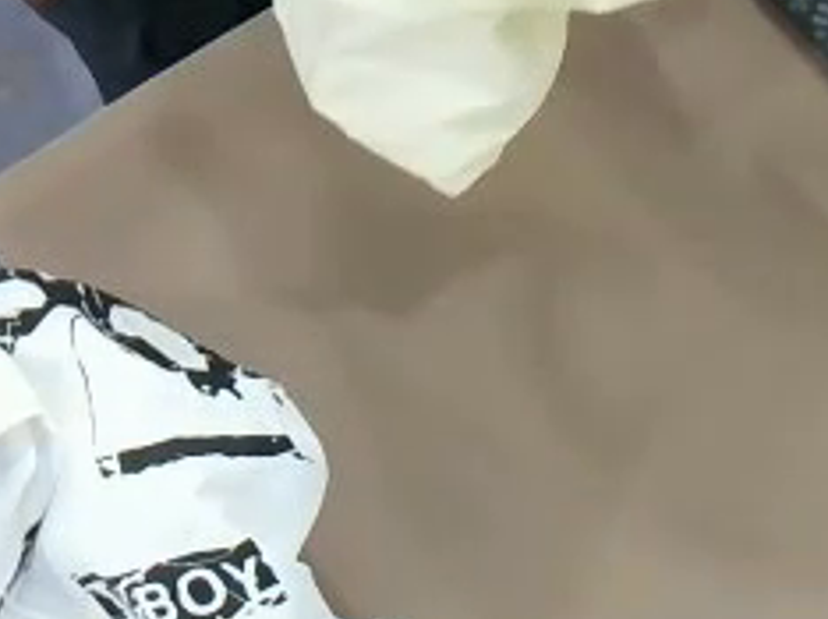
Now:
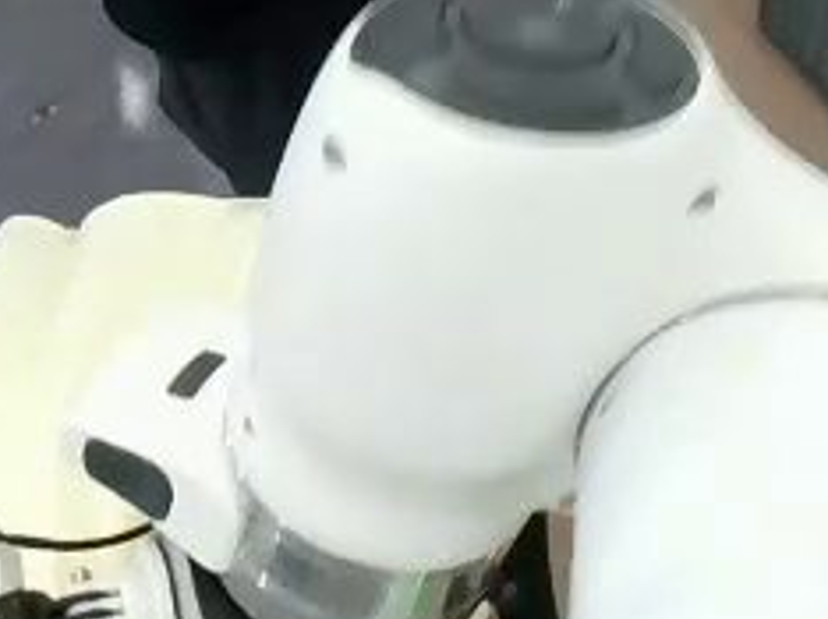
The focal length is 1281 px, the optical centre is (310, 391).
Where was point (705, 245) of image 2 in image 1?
moved
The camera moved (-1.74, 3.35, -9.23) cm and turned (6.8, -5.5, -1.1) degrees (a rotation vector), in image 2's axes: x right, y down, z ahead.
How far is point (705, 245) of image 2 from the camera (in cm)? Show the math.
Same point in image 1: it moved, so can't triangulate
Depth ≈ 25.2 cm
